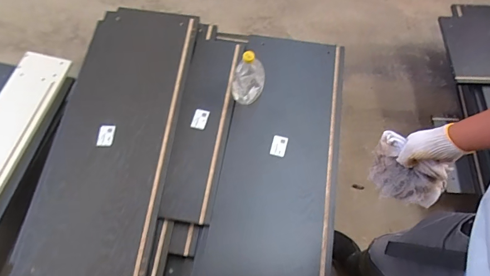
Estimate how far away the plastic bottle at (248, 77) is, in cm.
105.4
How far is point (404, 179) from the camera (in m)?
0.716
